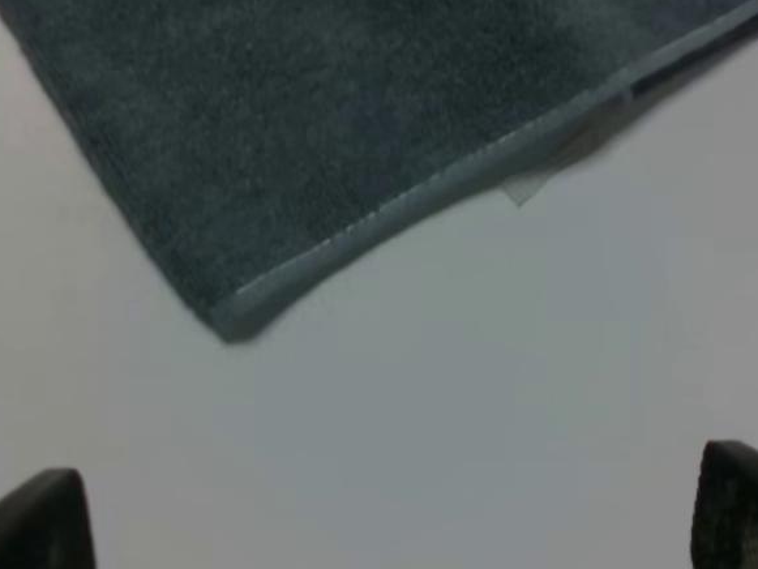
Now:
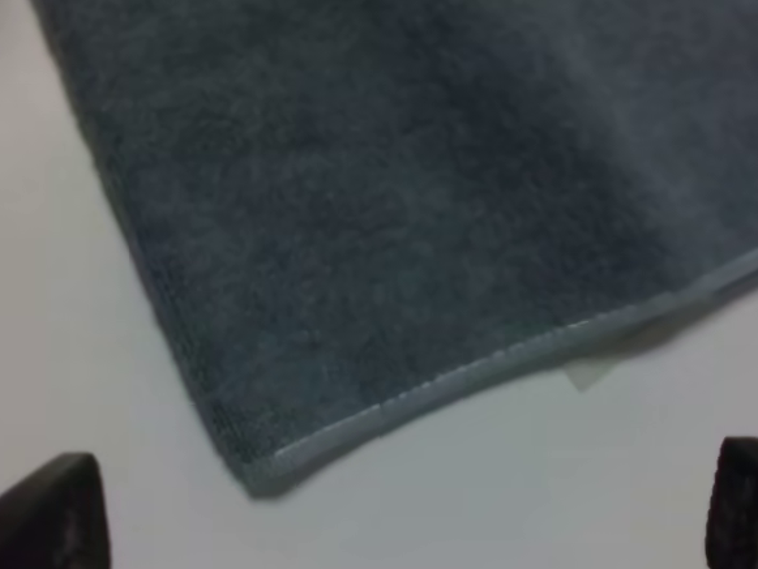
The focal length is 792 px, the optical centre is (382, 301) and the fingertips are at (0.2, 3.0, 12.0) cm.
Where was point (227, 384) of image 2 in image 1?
[179, 235]
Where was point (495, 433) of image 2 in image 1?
[443, 257]
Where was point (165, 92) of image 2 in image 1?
out of view
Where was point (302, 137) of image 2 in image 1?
out of view
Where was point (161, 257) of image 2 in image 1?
[95, 125]
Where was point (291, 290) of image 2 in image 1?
[227, 142]
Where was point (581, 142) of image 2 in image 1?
out of view
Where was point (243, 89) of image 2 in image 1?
out of view
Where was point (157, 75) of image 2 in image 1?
out of view
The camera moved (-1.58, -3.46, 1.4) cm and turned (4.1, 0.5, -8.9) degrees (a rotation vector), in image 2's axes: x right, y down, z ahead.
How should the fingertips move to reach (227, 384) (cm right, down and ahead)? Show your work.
Match in image 1: (179, 235)
Lens distortion: small
Corrected for the turn = (179, 235) rotated by (-4.1, -0.5, 8.9) degrees = (181, 260)
Shift in y = 260 - 384 = -124 px
Pixels from centre = 260 - 301 = -41 px
Depth = (focal length × move down - pixels from centre × move ahead) / shift = (792 × (-3.46) - (-41) × 1.4) / (-124) = (-2740.32 - (-57.4)) / (-124) = -2682.92 / (-124) = 21.6 cm
Right of the camera = (x - centre x) × depth / focal length = (227 - 382) × 21.6 / 792 = -4.2 cm
Down from the camera = (y - centre y) × depth / focal length = (384 - 301) × 21.6 / 792 = 2.3 cm
Offset = (right, down, depth) - fingertips = (-4.2, 2.3, 21.6) - (0.2, 3.0, 12.0) = (-4.4, -0.7, 9.6) cm
Would closing now pinch that exact spot? no
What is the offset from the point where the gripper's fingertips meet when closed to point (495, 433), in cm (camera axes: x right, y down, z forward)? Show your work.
Match in image 1: (443, 257)
Lens distortion: small
Corrected for the turn = (443, 257) rotated by (-4.1, -0.5, 8.9) degrees = (438, 323)
Shift in y = 323 - 433 = -110 px
Pixels from centre = 323 - 301 = 22 px
Depth = (focal length × move down - pixels from centre × move ahead) / shift = (792 × (-3.46) - 22 × 1.4) / (-110) = (-2740.32 - 30.8) / (-110) = -2771.12 / (-110) = 25.2 cm
Right of the camera = (x - centre x) × depth / focal length = (495 - 382) × 25.2 / 792 = 3.6 cm
Down from the camera = (y - centre y) × depth / focal length = (433 - 301) × 25.2 / 792 = 4.2 cm
Offset = (right, down, depth) - fingertips = (3.6, 4.2, 25.2) - (0.2, 3.0, 12.0) = (3.4, 1.2, 13.2) cm
Would closing now pinch that exact spot? no
